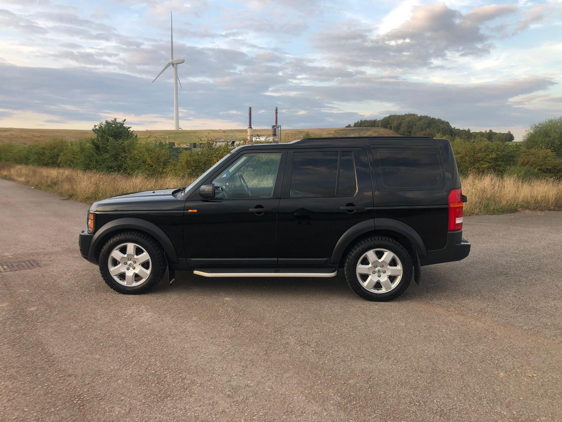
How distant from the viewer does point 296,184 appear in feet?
16.4

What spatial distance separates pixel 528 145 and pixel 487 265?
1251 inches

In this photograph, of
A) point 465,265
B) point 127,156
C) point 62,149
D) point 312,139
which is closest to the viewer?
point 312,139

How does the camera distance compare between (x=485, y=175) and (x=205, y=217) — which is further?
(x=485, y=175)

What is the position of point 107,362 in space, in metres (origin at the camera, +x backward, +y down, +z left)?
(-3.42, 1.21, 1.39)

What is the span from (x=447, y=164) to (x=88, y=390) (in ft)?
13.7

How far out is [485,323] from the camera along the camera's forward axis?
4.27 m

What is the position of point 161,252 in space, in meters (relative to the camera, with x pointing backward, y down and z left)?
(-5.07, 0.49, 1.41)

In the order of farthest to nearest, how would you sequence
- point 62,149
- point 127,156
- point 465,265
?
point 62,149 > point 127,156 > point 465,265

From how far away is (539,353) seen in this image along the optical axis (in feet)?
11.8

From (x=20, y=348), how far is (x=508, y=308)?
4.85 m

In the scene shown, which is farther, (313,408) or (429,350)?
(429,350)

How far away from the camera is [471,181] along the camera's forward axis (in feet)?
45.8

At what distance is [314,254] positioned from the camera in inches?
195

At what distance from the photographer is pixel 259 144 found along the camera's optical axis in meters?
5.04

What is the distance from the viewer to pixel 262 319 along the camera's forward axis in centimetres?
435

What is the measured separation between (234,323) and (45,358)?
1.65m

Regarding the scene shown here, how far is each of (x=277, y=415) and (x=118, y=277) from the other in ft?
10.3

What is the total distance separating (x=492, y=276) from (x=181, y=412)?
4.85m

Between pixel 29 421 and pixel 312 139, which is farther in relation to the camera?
pixel 312 139

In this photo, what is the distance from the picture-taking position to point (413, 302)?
491 cm

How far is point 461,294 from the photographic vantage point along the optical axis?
523cm

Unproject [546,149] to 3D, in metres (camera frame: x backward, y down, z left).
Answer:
(-27.03, -3.91, -16.78)
